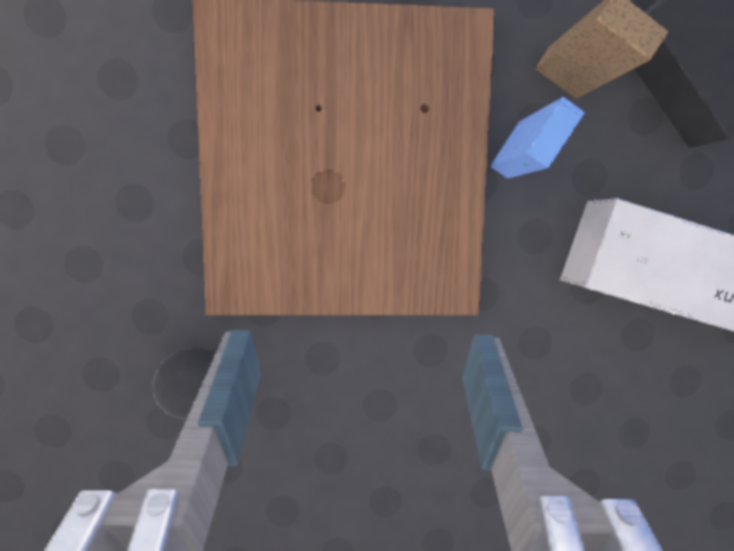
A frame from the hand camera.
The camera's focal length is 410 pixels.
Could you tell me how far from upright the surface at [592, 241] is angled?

0 degrees.

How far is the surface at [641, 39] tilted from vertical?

89 degrees.

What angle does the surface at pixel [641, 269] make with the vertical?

90 degrees.

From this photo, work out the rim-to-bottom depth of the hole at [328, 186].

0.2 inches.

